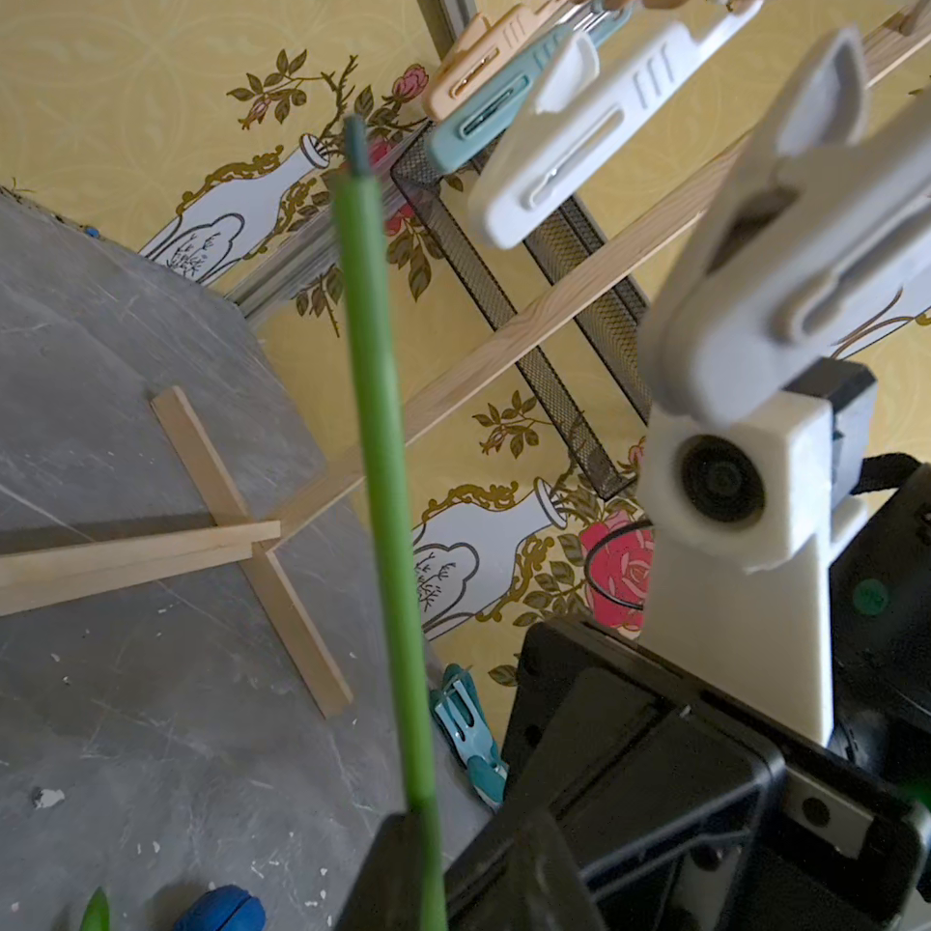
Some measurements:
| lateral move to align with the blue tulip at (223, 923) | left by 10.3cm |
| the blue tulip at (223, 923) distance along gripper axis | 10.9cm |
